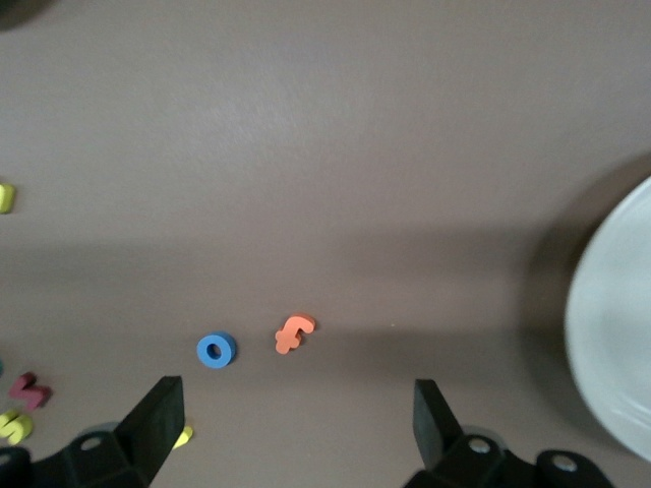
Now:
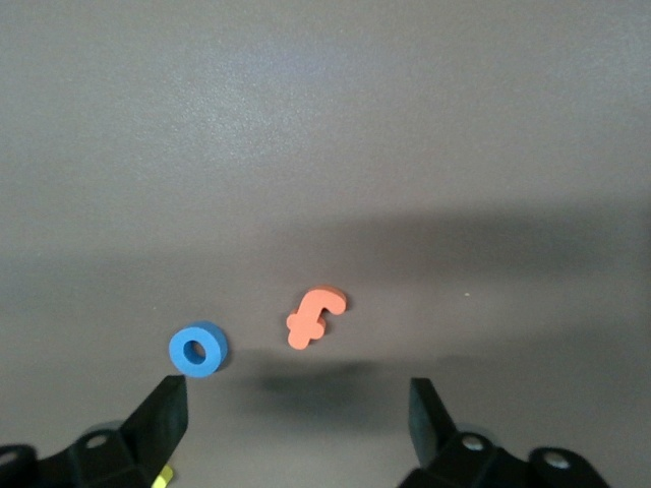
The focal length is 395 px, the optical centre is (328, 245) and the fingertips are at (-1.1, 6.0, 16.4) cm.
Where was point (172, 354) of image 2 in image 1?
[199, 352]
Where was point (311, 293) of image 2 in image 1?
[292, 318]
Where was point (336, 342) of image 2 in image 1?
[307, 351]
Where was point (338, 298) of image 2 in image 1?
[309, 322]
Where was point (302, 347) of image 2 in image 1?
[285, 352]
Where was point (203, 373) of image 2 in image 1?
[219, 365]
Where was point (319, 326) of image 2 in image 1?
[296, 339]
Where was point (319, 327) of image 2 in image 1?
[296, 340]
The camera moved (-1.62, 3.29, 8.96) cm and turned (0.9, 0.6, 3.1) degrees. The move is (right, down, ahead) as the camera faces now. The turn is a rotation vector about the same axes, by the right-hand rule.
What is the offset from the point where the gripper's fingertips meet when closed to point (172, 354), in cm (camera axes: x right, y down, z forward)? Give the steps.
Same point in image 1: (199, 352)
Lens distortion: small
Without the rotation = (199, 352) rotated by (-0.9, -0.6, -3.1) degrees = (200, 366)
Parallax in x = 200 − 172 = 28 px
Pixels from centre = 200 − 328 = -128 px
Depth = (focal length × move right − pixels from centre × move ahead) / parallax = (395 × (-1.62) − (-128) × 8.96) / 28 = (-639.9 − (-1146.88)) / 28 = 506.98 / 28 = 18.1 cm
Right of the camera = (x − centre x) × depth / focal length = (172 − 328) × 18.1 / 395 = -7.1 cm
Down from the camera = (y − centre y) × depth / focal length = (354 − 245) × 18.1 / 395 = 5.0 cm
Offset = (right, down, depth) − fingertips = (-7.1, 5.0, 18.1) − (-1.1, 6.0, 16.4) = (-6.0, -1.0, 1.7) cm
Between the fingers? no
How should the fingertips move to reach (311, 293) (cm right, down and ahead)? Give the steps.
Same point in image 1: (292, 318)
Lens distortion: small
Without the rotation = (292, 318) rotated by (-0.9, -0.6, -3.1) degrees = (292, 326)
Parallax in y = 326 − 293 = 33 px
Pixels from centre = 326 − 245 = 81 px
Depth = (focal length × move down − pixels from centre × move ahead) / parallax = (395 × 3.29 − 81 × 8.96) / 33 = (1299.55 − 725.76) / 33 = 573.79 / 33 = 17.4 cm
Right of the camera = (x − centre x) × depth / focal length = (311 − 328) × 17.4 / 395 = -0.7 cm
Down from the camera = (y − centre y) × depth / focal length = (293 − 245) × 17.4 / 395 = 2.1 cm
Offset = (right, down, depth) − fingertips = (-0.7, 2.1, 17.4) − (-1.1, 6.0, 16.4) = (0.4, -3.9, 1.0) cm
Between the fingers? no
